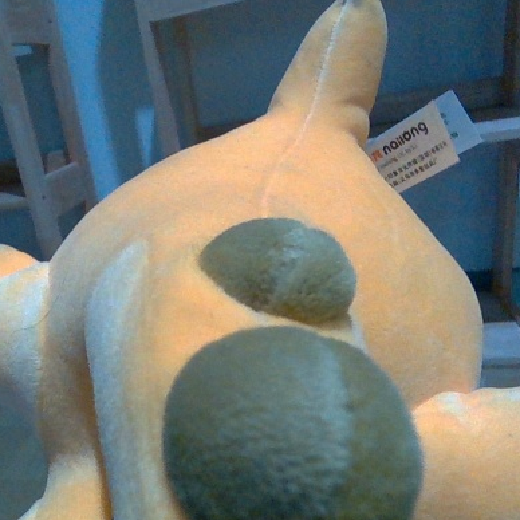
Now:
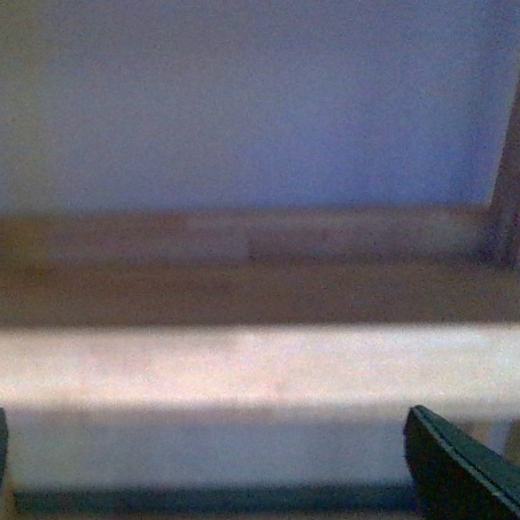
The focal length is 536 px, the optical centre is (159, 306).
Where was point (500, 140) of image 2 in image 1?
out of view
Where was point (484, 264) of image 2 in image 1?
out of view
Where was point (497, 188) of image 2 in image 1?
out of view
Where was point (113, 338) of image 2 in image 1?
hidden
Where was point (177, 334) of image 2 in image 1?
hidden
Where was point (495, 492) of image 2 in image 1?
on the gripper
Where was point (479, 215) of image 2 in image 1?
out of view
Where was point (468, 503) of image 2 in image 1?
on the gripper
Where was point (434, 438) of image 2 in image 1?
on the gripper
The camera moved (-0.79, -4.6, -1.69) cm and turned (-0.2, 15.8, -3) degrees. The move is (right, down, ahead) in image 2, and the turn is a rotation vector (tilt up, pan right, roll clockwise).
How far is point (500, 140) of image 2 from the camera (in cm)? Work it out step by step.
Same point in image 1: out of view, so can't triangulate
Depth ≈ 57.5 cm
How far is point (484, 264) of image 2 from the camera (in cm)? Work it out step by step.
Same point in image 1: out of view, so can't triangulate
Depth ≈ 57.8 cm
